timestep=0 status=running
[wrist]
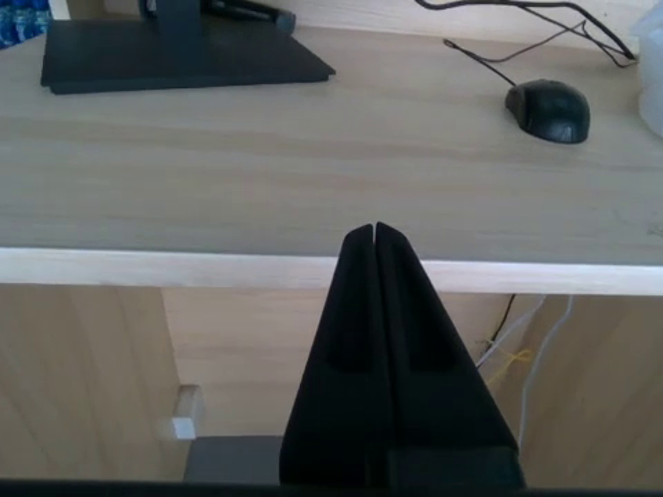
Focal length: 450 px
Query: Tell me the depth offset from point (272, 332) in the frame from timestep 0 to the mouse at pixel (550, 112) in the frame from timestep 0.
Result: roughly -513 mm
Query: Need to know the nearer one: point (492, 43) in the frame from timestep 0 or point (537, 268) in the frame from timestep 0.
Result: point (537, 268) in the frame from timestep 0
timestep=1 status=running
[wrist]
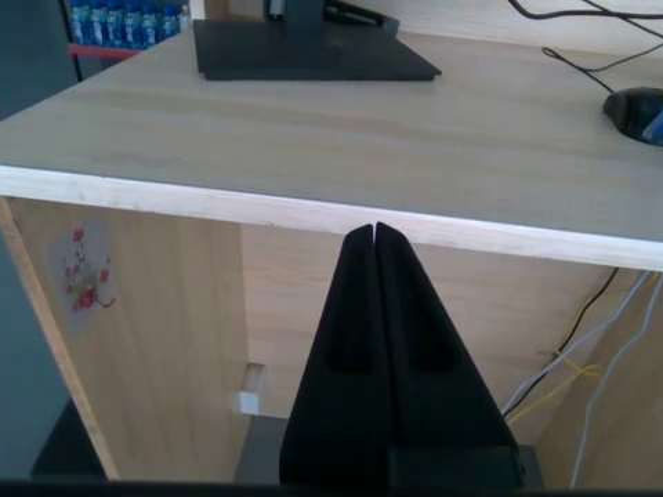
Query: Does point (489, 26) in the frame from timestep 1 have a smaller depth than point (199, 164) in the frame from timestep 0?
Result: no
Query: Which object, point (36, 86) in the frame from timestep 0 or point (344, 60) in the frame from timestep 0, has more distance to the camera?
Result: point (344, 60) in the frame from timestep 0
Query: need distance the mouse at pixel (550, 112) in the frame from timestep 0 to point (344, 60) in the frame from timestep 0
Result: roughly 208 mm
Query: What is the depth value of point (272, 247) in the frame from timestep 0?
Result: roughly 193 mm
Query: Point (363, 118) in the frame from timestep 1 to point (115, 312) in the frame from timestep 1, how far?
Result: roughly 252 mm
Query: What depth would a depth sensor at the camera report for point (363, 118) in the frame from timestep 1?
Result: roughly 326 mm
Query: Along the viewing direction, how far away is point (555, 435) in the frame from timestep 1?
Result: roughly 987 mm
